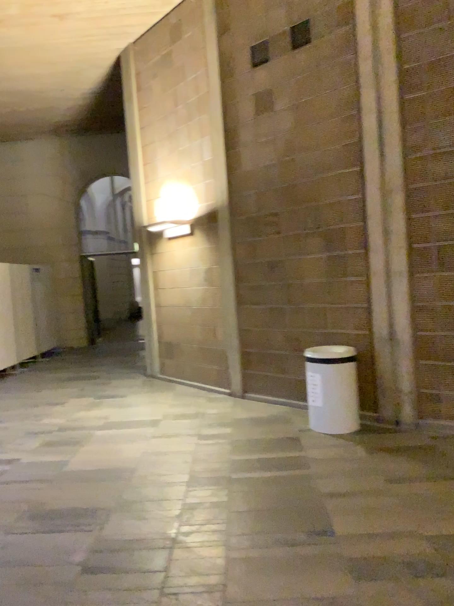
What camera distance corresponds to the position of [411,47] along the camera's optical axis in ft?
13.9

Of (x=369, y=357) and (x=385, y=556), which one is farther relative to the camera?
(x=369, y=357)

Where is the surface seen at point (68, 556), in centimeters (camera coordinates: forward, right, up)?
(271, -85, -140)

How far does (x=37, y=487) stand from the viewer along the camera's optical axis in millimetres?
3629

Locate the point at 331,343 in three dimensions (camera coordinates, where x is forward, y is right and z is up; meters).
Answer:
(4.93, 1.03, -0.46)

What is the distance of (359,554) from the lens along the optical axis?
2.55 metres

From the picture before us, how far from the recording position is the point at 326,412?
4.48 metres

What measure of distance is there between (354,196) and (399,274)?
0.85 meters

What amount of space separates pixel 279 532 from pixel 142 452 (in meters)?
1.74

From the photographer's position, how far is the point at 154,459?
4.07m

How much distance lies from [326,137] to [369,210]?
0.86 m

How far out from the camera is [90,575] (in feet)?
8.31

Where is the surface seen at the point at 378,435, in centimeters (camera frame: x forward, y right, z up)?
(428, 129, -118)

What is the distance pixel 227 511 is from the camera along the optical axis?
3100 mm

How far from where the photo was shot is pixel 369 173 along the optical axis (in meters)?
4.54

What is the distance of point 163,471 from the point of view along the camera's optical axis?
12.5 ft

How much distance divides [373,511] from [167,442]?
2.01 meters

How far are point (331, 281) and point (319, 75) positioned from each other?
199 centimetres

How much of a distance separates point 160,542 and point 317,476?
125 cm
